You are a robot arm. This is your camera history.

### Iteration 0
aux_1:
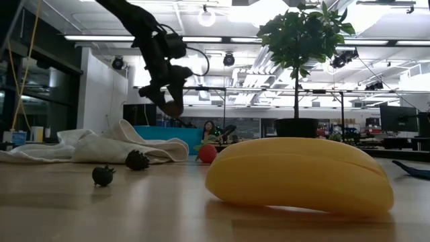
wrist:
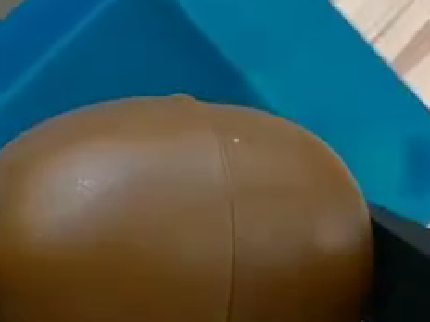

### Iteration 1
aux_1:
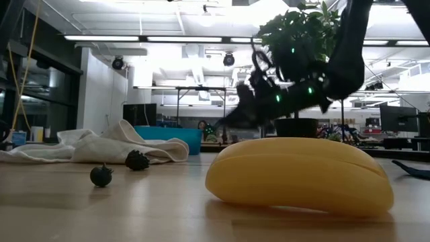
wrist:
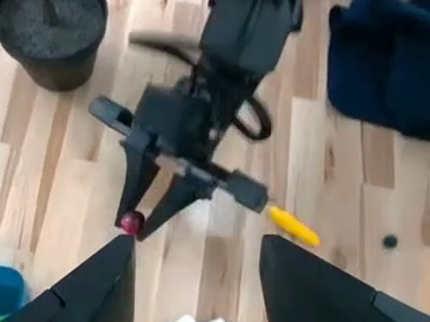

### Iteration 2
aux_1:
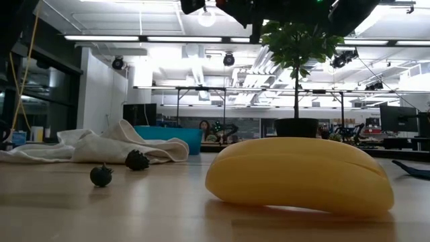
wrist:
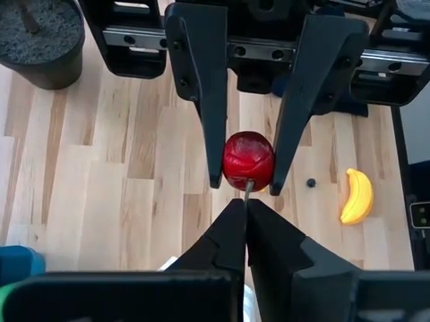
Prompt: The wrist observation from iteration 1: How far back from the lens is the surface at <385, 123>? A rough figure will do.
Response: It's 58 cm away.

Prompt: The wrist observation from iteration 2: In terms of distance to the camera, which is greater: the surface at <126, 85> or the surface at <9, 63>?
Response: Probably the surface at <126, 85>.

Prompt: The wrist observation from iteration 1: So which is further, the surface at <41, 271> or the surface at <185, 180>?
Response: The surface at <41, 271> is further away.

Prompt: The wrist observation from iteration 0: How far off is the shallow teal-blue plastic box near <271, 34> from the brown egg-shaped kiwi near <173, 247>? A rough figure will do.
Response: Approximately 14 cm.

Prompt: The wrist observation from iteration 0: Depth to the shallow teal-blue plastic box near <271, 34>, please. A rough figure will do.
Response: Somewhere near 21 cm.

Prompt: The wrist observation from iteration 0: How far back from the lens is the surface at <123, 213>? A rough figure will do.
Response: 8 cm.

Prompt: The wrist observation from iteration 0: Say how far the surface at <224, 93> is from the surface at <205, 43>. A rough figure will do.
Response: approx 2 cm

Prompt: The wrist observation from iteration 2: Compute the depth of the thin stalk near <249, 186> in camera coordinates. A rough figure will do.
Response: I'd estimate 11 cm.

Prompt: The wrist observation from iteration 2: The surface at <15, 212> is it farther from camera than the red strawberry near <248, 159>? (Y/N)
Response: Y

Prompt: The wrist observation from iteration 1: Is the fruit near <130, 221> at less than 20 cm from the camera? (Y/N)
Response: N

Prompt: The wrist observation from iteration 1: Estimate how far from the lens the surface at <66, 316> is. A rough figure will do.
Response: About 6 cm from the camera.

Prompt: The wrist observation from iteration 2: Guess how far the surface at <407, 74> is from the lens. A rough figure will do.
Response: Roughly 15 cm.

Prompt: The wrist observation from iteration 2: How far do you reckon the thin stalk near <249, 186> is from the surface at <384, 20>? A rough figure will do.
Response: approx 10 cm

